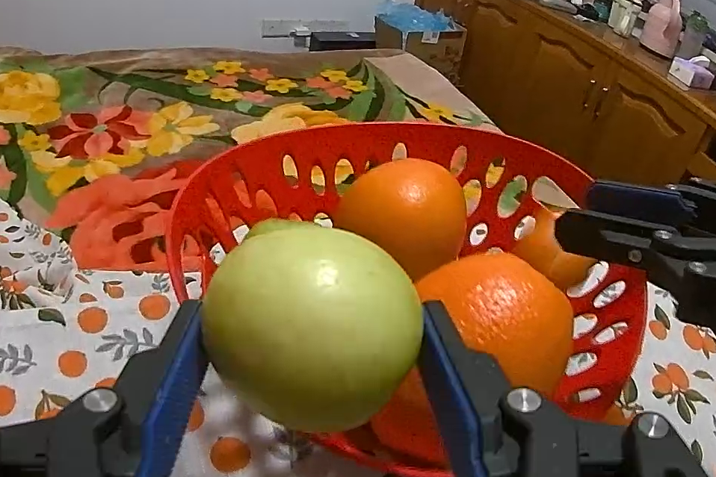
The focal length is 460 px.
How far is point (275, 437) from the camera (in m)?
0.22
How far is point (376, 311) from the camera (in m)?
0.09
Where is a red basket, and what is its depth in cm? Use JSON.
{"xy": [247, 186], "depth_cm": 26.3}
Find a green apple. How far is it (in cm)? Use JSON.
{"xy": [313, 321], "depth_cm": 8.9}
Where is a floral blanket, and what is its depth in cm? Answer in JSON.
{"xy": [89, 142], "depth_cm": 86.7}
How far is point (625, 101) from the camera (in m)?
1.15
